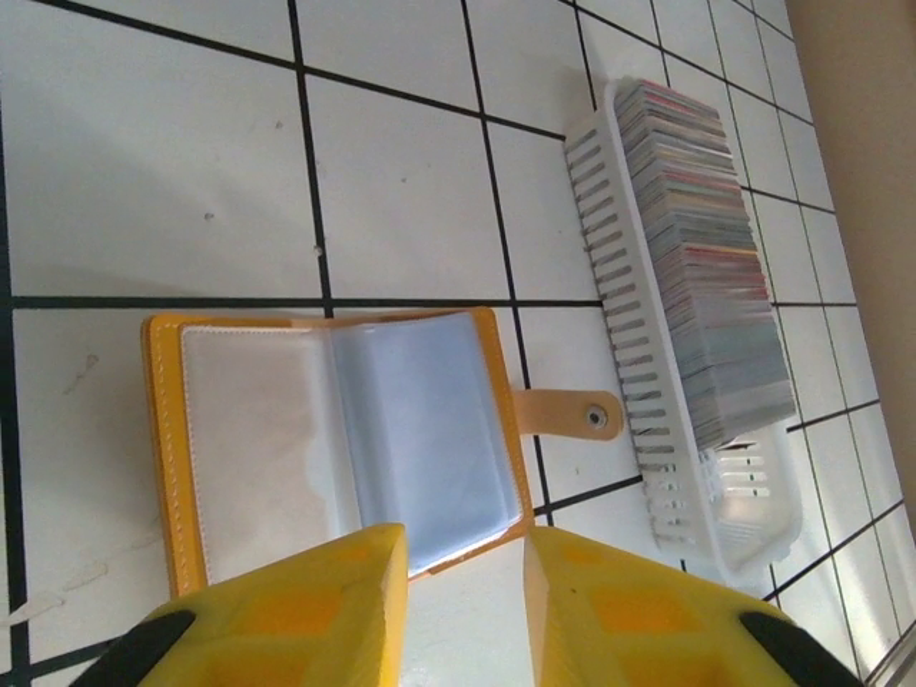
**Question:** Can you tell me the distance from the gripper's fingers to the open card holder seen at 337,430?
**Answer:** About 12.5 centimeters straight-line.

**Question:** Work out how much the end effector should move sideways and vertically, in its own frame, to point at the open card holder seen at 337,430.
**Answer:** Go 4.6 centimeters left and 4.9 centimeters down.

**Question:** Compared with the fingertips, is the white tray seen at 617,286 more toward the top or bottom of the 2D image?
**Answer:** The white tray seen at 617,286 is nearer the top of the 2D image than the fingertips.

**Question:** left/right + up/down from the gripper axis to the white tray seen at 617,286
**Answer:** The gripper should go 8.5 centimeters right and 3.5 centimeters down.

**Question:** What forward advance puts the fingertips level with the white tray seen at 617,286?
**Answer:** Looks like 22.1 centimeters.

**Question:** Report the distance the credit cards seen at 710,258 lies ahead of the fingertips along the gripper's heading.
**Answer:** 21.4 centimeters from the fingertips.

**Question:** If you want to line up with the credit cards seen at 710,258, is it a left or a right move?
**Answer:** Hmm, right.

